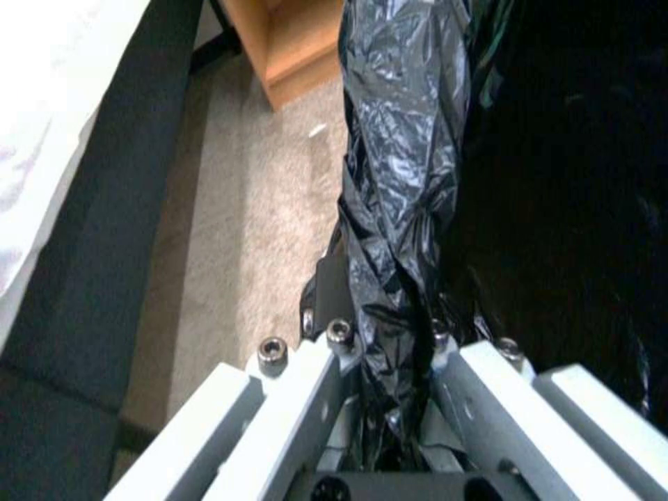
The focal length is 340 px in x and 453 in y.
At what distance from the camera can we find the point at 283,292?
608 mm

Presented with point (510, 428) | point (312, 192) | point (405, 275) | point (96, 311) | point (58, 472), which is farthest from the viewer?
point (312, 192)

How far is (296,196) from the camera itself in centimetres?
70.2

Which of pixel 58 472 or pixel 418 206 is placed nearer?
pixel 418 206

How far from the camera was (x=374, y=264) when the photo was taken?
92mm

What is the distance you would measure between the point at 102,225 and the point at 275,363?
1.343 ft

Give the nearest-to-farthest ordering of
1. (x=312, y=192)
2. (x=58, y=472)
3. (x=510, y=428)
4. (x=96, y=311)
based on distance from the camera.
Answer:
1. (x=510, y=428)
2. (x=58, y=472)
3. (x=96, y=311)
4. (x=312, y=192)

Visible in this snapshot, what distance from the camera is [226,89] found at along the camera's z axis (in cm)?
101.5

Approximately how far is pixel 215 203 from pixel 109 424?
1.616 feet

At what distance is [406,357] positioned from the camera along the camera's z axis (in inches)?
3.52

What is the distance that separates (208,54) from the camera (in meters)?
1.126

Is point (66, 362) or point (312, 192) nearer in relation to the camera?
point (66, 362)

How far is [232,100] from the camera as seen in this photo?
970mm

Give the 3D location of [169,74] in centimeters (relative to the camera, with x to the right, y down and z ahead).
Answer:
(-29.8, -24.0, 62.4)

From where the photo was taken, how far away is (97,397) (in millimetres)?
349

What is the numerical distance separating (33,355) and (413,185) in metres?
0.365

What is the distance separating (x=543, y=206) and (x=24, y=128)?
1.353 feet

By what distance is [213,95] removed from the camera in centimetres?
102.8

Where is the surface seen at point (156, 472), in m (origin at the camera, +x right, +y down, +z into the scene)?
(-0.031, 0.030, 0.060)

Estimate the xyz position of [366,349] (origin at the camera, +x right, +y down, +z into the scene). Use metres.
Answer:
(0.009, 0.020, 0.087)

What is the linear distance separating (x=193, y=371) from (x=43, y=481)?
320 millimetres

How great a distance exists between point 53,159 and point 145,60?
11.11 inches
